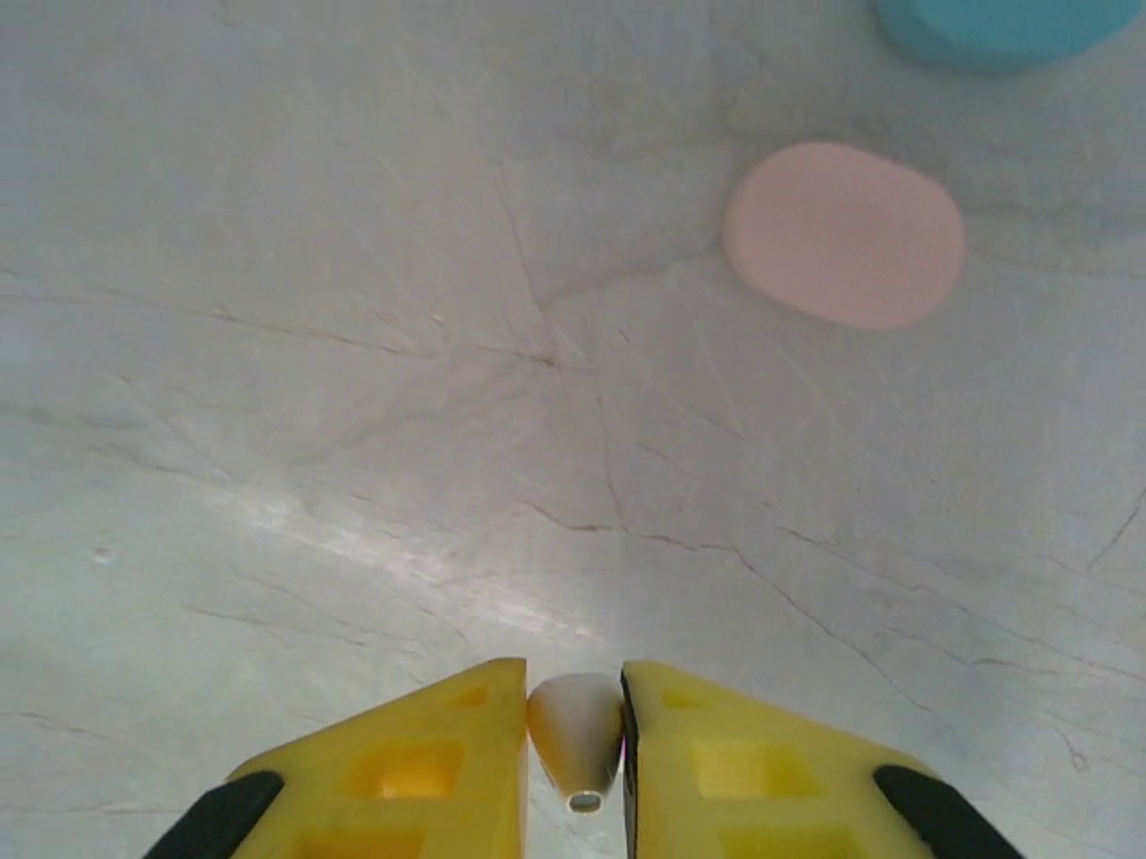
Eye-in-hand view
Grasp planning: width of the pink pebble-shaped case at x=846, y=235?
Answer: About 4.1 centimetres.
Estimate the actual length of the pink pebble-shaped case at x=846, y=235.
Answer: About 6.1 centimetres.
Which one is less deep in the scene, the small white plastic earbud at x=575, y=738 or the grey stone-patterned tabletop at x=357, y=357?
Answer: The small white plastic earbud.
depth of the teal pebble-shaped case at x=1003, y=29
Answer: About 16.4 centimetres.
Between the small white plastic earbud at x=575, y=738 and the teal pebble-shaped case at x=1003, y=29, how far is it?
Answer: About 18.4 centimetres.
